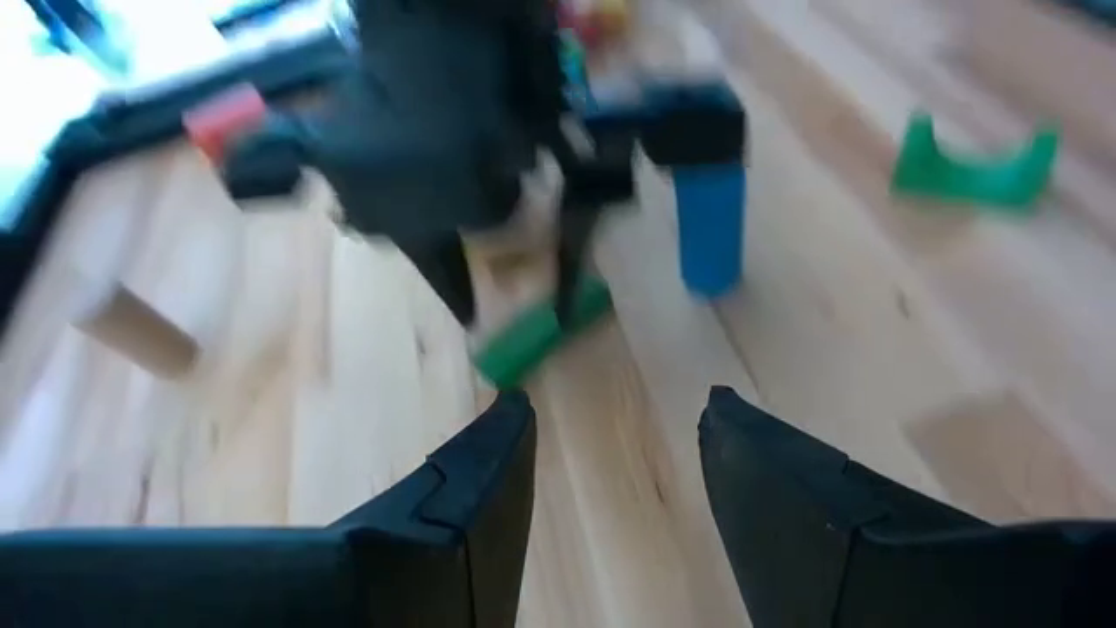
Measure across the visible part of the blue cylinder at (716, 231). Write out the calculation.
Real span ≈ 2.7 cm
Edge pixels: (679, 234), (743, 229)
Span in the image = √((743 - 679)² + (234 - 229)²) = 64 px
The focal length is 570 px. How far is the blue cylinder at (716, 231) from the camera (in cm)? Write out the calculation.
Depth = focal length · real span / span in the image = 570 · 2.7 / 64 = 24.0 cm
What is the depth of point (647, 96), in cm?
19.2
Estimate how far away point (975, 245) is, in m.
0.259
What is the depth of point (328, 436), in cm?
27.9
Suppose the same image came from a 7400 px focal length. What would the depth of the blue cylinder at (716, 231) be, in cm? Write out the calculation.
Depth = focal length · real span / span in the image = 7400 · 2.7 / 64 = 312.2 cm
